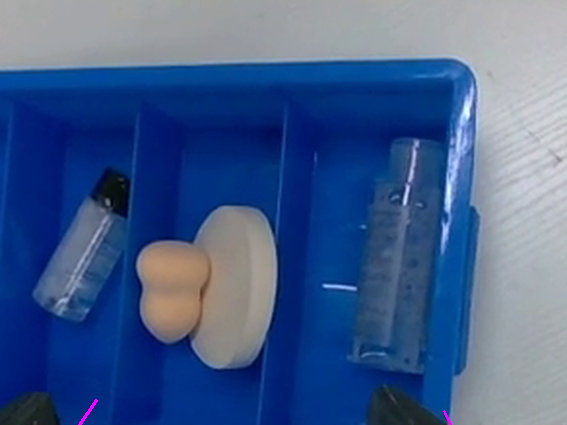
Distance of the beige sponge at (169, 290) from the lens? It's 40.8 cm away.
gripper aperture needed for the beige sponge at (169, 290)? Around 3.2 cm across.
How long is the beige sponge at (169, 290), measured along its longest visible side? close to 5.5 cm
